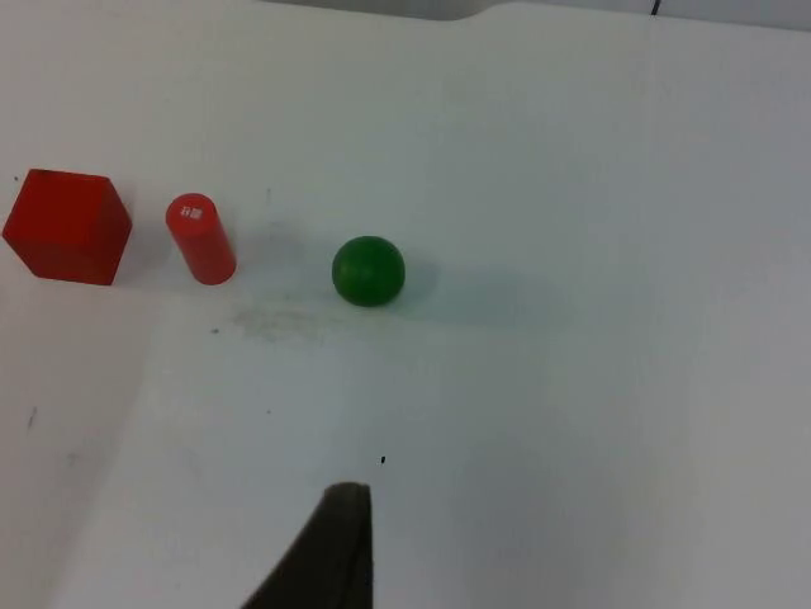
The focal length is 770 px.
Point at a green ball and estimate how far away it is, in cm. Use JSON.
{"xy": [368, 267], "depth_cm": 45.4}
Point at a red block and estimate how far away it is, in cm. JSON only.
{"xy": [69, 225], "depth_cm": 45.1}
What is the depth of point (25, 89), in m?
0.565
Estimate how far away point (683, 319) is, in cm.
48.2
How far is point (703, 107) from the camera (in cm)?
56.2
